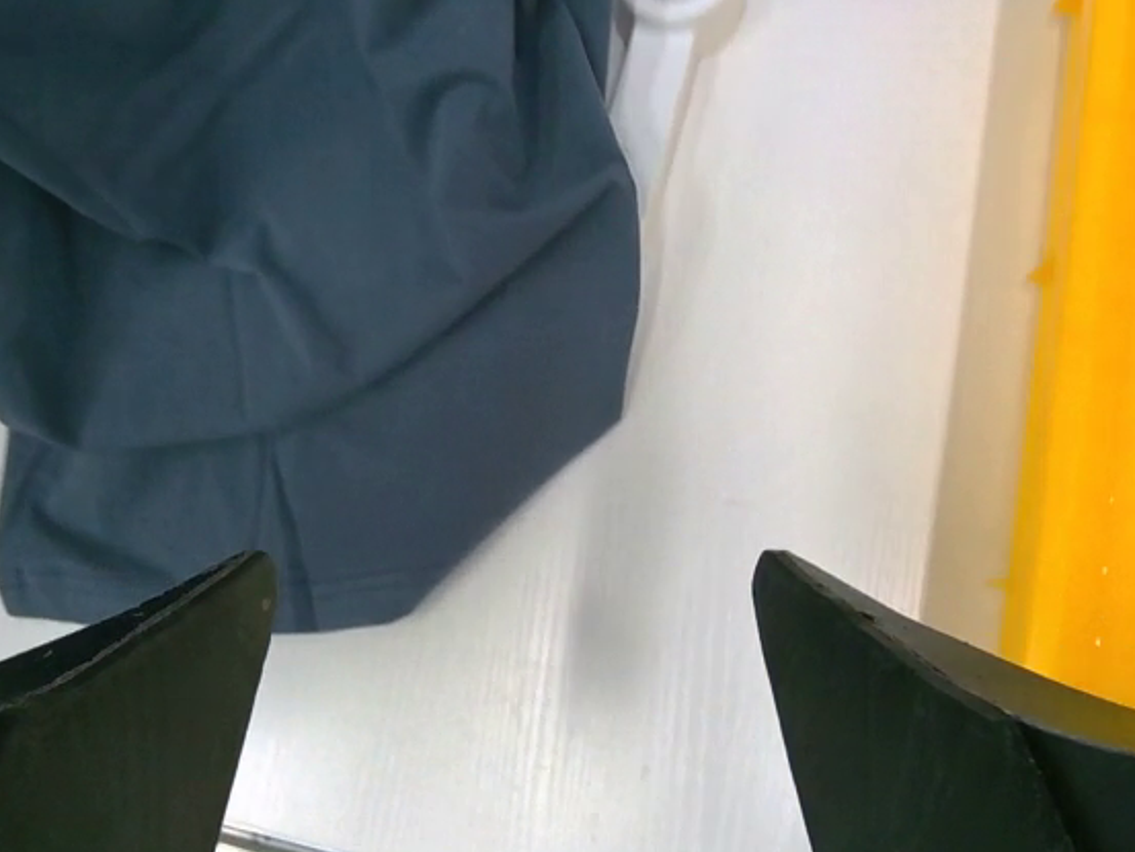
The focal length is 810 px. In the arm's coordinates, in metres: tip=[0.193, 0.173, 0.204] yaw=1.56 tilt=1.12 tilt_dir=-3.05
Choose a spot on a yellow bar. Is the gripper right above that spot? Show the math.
Yellow bar: pixel (1097, 616)
Spot straight below the gripper: (616, 617)
Offset right in the picture ≈ 0.184 m
Offset up in the picture ≈ -0.002 m
Picture right, in the arm's axes = (cos(yaw), sin(yaw)) = (cos(1.56), sin(1.56)) = (0.011, 1.000)
Picture up, in the arm's axes = (-sin(yaw), cos(yaw)) = (-1.000, 0.011)
Move = offset right * picture right + offset up * picture up = 0.184 * (0.011, 1.000) + (-0.002) * (-1.000, 0.011) = (0.004, 0.184) m
New position = tip + move = (0.193, 0.173) + (0.004, 0.184) = (0.197, 0.357) m
Length of the move = sqrt(0.004^2 + 0.184^2) = 0.184 m
Lined up (within 0.02 m)? 0.184 >= 0.02, so no
